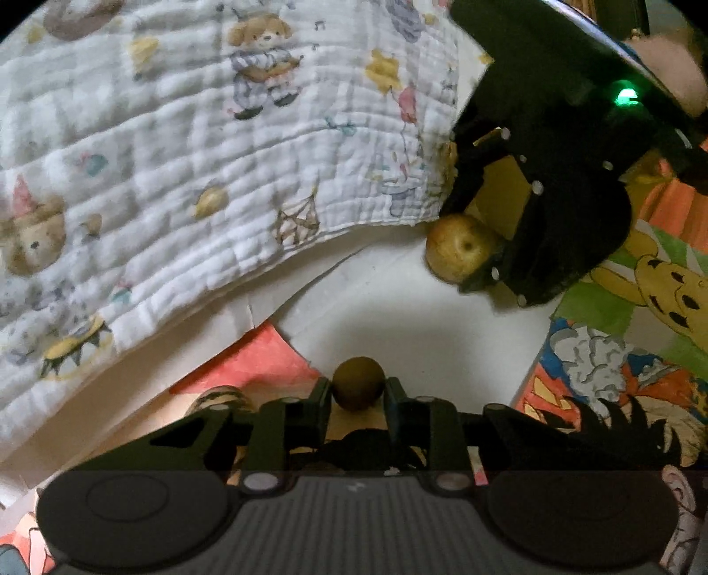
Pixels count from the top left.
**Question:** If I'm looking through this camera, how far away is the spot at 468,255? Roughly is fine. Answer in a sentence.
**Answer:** I'd estimate 225 mm.

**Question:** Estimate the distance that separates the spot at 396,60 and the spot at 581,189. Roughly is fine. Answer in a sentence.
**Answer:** They're about 132 mm apart.

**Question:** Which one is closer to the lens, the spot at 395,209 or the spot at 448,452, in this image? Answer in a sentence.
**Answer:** The spot at 448,452 is in front.

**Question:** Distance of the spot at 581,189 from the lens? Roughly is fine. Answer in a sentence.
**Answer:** The camera is 112 mm from the spot at 581,189.

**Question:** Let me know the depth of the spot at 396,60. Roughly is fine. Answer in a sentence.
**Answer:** That's 158 mm.

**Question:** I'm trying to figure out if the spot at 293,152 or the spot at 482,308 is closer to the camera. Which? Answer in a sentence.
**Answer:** It looks like the spot at 293,152 is nearer.

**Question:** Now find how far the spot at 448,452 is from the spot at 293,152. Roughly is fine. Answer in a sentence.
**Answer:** I get 144 mm.

